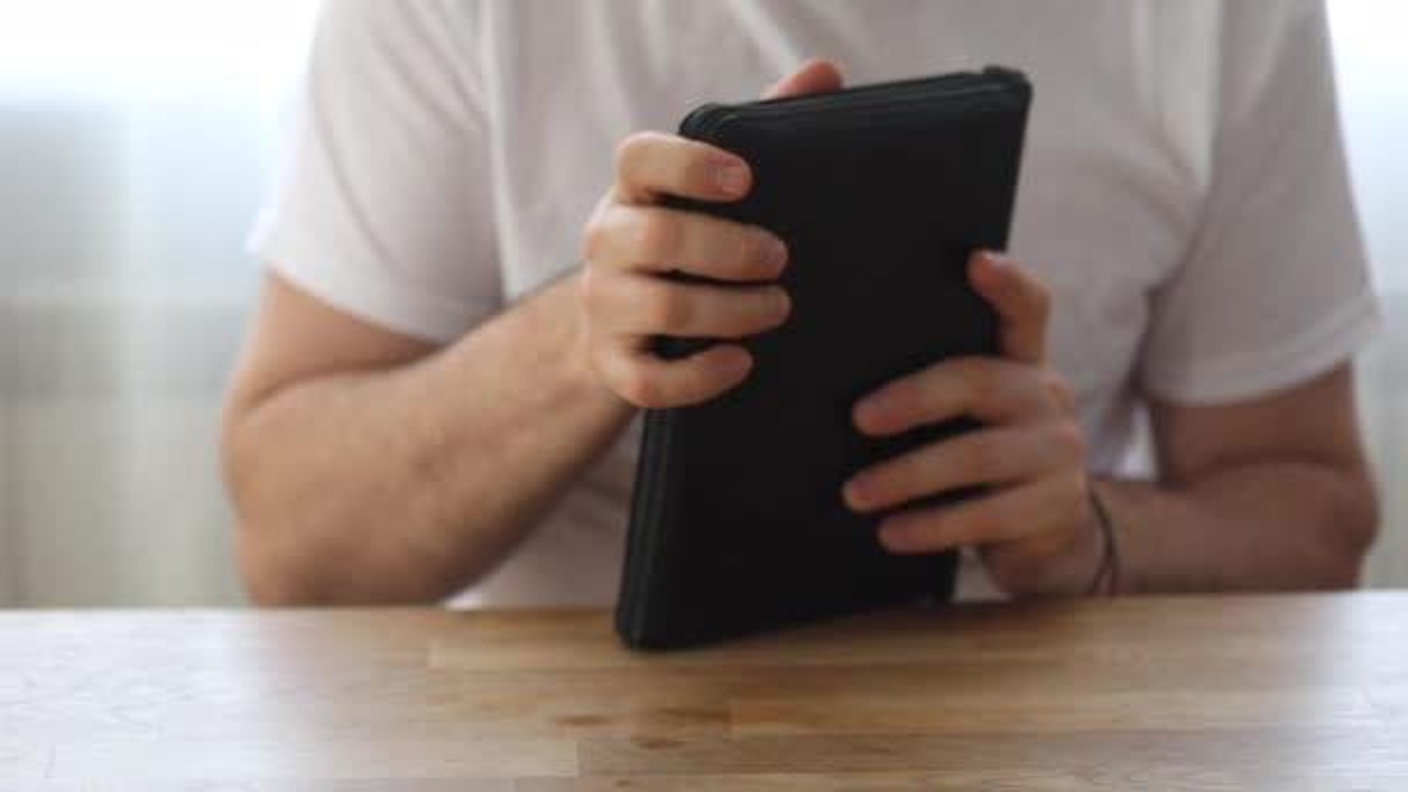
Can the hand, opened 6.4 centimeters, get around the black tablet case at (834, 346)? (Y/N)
N
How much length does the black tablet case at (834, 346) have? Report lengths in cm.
~22.5 centimeters
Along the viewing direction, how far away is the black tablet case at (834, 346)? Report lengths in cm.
~127.5 centimeters
